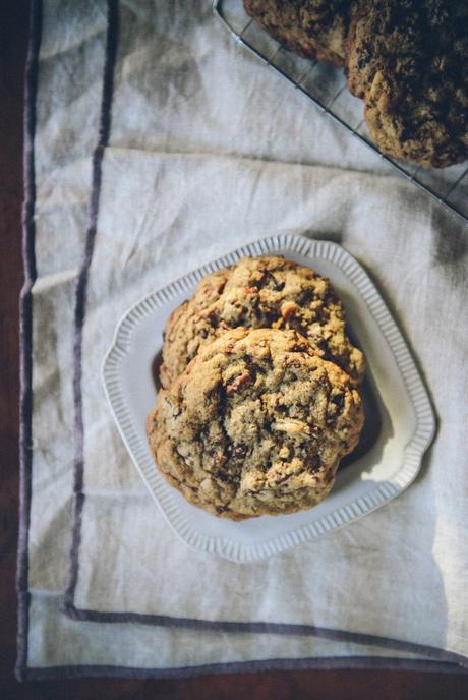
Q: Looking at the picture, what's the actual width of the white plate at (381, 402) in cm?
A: Just about 16 cm.
